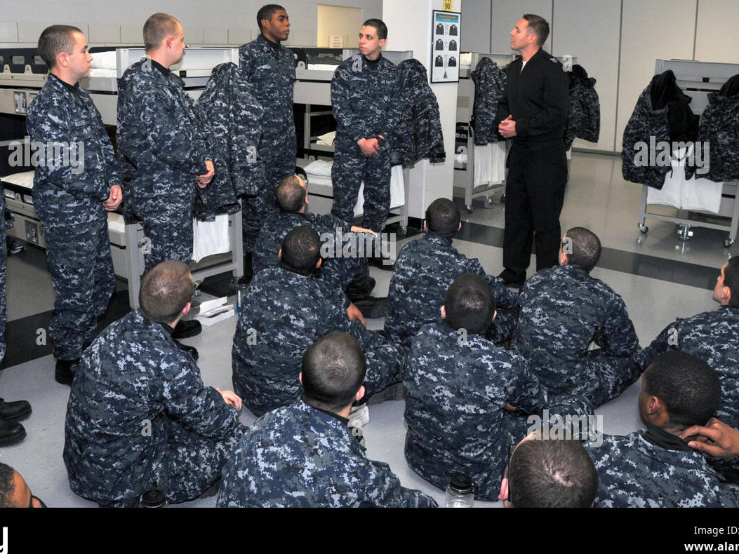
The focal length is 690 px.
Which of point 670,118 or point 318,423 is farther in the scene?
point 670,118

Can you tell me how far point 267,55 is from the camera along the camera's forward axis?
4.90m

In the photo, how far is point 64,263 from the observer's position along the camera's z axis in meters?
3.23

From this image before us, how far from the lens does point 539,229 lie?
4.50 metres

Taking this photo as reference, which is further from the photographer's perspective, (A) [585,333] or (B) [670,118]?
(B) [670,118]

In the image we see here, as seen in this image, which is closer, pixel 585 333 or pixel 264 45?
pixel 585 333

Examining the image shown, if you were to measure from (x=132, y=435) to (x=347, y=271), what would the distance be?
1857 mm

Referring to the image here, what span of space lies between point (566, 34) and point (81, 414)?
33.3 ft

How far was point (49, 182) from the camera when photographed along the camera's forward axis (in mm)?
3176

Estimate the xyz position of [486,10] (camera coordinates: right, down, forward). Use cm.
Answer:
(195, -444, 1153)

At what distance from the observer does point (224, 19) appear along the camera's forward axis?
894 cm

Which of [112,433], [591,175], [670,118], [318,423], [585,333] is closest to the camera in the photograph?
[318,423]

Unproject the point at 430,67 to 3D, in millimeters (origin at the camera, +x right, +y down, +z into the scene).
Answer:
(514, -1769, 5825)

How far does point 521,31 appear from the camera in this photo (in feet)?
14.0

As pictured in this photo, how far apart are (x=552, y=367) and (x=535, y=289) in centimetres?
34

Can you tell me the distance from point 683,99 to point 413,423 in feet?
14.6

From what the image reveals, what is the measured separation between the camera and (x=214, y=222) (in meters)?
4.47

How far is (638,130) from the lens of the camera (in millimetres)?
5738

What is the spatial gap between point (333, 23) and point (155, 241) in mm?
7861

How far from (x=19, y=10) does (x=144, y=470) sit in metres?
6.51

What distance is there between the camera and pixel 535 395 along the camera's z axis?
94.4 inches

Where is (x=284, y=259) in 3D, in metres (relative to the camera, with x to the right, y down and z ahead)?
(-0.34, -0.07, 2.77)

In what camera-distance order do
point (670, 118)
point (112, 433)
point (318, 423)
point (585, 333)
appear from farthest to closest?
1. point (670, 118)
2. point (585, 333)
3. point (112, 433)
4. point (318, 423)
